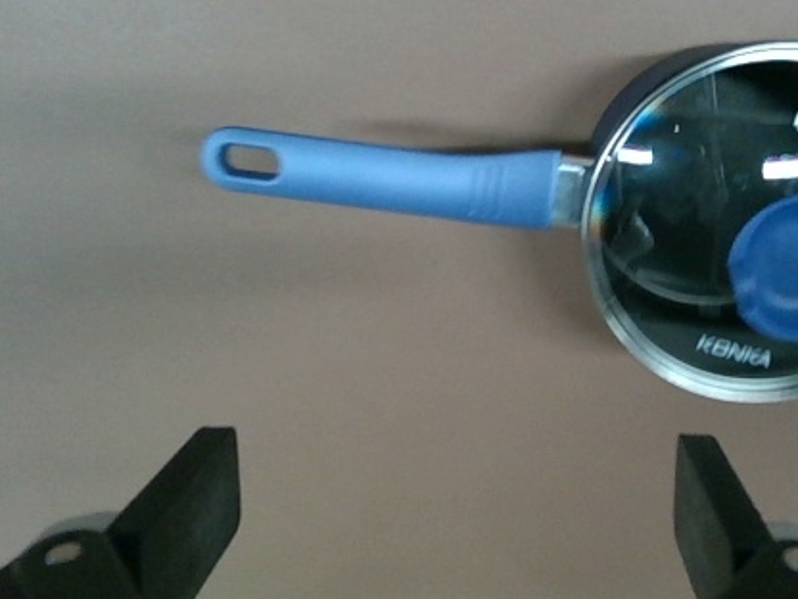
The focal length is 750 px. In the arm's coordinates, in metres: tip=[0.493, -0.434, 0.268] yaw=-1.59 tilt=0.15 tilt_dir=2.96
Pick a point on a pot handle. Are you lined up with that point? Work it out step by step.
Pot handle: at (467, 187)
Spot straight below the gripper: (497, 194)
Gap right in the picture ≈ -0.009 m
Gap up in the picture ≈ 0.025 m
Picture right, in the arm's axes = (cos(yaw), sin(yaw)) = (cos(-1.59), sin(-1.59)) = (-0.019, -1.000)
Picture up, in the arm's axes = (-sin(yaw), cos(yaw)) = (1.000, -0.019)
Move = gap right · picture right + gap up · picture up = -0.009 · (-0.019, -1.000) + 0.025 · (1.000, -0.019) = (0.025, 0.009) m
New position = tip + move = (0.493, -0.434) + (0.025, 0.009) = (0.518, -0.425) m
Length of the move = √(0.025² + 0.009²) = 0.027 m
Lined up (within 0.02 m)? 0.027 ≥ 0.02, so no
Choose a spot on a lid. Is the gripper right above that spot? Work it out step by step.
Lid: at (749, 262)
Spot straight below the gripper: (497, 194)
Gap right in the picture ≈ 0.106 m
Gap up in the picture ≈ 0.001 m
Picture right, in the arm's axes = (cos(yaw), sin(yaw)) = (cos(-1.59), sin(-1.59)) = (-0.019, -1.000)
Picture up, in the arm's axes = (-sin(yaw), cos(yaw)) = (1.000, -0.019)
Move = gap right · picture right + gap up · picture up = 0.106 · (-0.019, -1.000) + 0.001 · (1.000, -0.019) = (-0.001, -0.106) m
New position = tip + move = (0.493, -0.434) + (-0.001, -0.106) = (0.492, -0.540) m
Length of the move = √((-0.001)² + (-0.106)²) = 0.106 m
Lined up (within 0.02 m)? 0.106 ≥ 0.02, so no
